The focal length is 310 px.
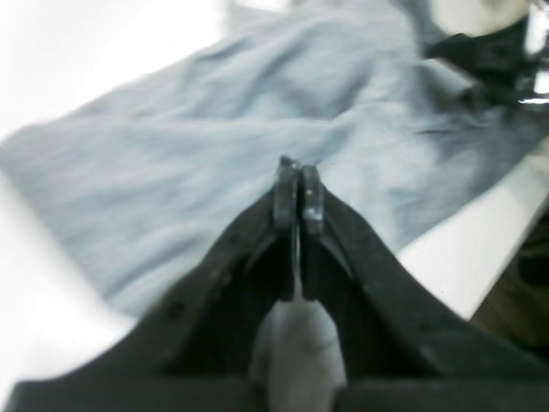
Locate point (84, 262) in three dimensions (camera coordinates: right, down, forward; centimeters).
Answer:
(-9.7, 2.9, 16.8)

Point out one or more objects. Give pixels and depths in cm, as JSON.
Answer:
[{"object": "t-shirt", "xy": [215, 143], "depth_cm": 20.3}]

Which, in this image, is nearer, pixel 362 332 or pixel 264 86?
pixel 362 332

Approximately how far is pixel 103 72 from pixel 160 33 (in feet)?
0.161

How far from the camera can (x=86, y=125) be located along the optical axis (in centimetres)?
18.7

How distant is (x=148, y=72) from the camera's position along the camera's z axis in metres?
0.209

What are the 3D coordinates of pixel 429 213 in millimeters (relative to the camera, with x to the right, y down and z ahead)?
(128, 6, 246)

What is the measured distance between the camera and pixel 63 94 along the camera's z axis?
19.1cm

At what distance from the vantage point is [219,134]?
0.207 metres

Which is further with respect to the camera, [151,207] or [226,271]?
[151,207]

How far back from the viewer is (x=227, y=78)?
220mm

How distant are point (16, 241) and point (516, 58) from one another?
1.178ft

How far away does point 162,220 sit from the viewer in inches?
7.24

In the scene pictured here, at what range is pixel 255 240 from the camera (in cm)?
8.1

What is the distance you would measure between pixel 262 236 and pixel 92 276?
0.413 feet

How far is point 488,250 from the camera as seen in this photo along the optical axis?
259 millimetres

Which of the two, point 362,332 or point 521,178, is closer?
point 362,332

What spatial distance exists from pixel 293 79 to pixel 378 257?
19.7 cm
